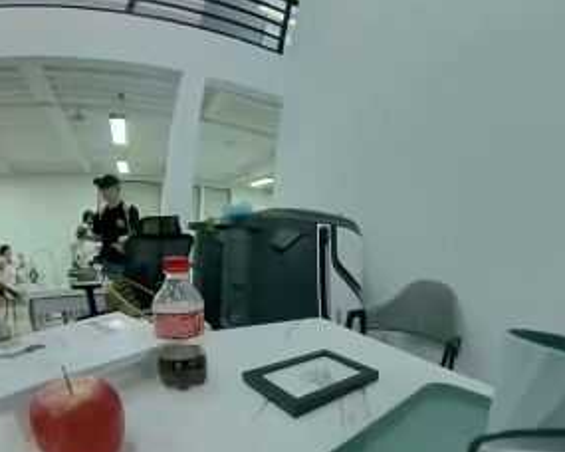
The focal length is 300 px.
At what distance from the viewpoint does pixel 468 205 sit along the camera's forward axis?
1190 millimetres

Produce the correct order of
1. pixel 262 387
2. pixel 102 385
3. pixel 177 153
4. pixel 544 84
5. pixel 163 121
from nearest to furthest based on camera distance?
pixel 102 385
pixel 262 387
pixel 544 84
pixel 177 153
pixel 163 121

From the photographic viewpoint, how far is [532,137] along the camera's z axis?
3.184ft

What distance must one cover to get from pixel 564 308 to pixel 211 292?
1.869 meters

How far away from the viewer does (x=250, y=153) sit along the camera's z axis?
528.7cm

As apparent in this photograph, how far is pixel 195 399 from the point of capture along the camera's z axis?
1.019 ft

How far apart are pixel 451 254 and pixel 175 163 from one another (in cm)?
226.6

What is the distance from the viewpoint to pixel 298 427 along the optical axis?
0.255m

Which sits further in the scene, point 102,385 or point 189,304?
point 189,304

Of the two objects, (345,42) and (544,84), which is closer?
(544,84)

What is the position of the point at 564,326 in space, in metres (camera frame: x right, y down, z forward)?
(1.007, 0.303, 0.733)

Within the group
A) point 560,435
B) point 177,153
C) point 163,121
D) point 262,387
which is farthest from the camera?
point 163,121

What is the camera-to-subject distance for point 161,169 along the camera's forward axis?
5807 mm

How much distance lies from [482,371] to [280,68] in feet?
10.191

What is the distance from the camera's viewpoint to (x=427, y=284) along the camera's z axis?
1.287 metres

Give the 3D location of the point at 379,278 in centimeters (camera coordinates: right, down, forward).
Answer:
(54.2, 28.4, 161.6)

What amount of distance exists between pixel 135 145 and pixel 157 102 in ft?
5.329

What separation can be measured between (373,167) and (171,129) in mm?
1753

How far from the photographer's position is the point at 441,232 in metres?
1.298

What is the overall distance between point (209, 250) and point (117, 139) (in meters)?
3.130

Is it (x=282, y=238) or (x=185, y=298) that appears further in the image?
(x=282, y=238)

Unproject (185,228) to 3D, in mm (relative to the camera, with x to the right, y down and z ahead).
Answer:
(-844, 7, 2712)

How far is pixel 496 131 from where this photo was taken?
111.7 centimetres
